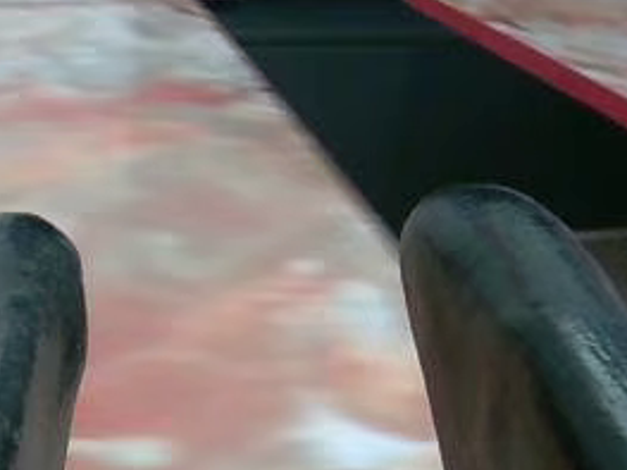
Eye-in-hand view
Operator: Tell me how far into the scene the spot at (34,339) sits, measured from the camera. I need it in centimetres.
Robot: 7.4 centimetres
Operator: camera-to-spot at (444,3) minus camera-to-spot at (292,363), in centimetres?
Robot: 50.4 centimetres
Operator: Identify the one closer to the camera: the spot at (573,378) or the spot at (103,96).
Robot: The spot at (573,378)
Operator: Find the distance between the spot at (213,418) and the camera. I need it in centimetres.
Robot: 31.5 centimetres
Operator: I want to know how far the spot at (265,194) is from the camera. I need it in centimetres.
Robot: 46.8 centimetres
